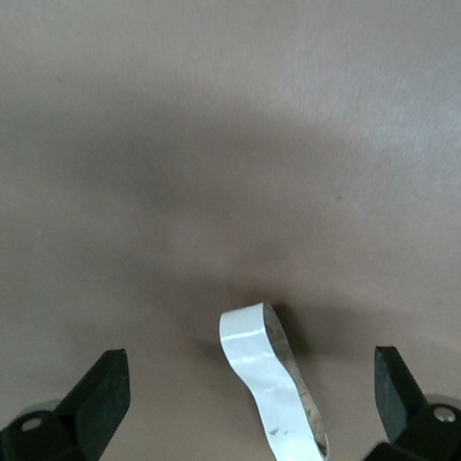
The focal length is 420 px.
Where do I need to move, side to side and up and down, to be pointing at the tiny white rectangular block?
7 mm right, 4 mm down
The tiny white rectangular block — depth?
A: 282 mm B: 154 mm
B
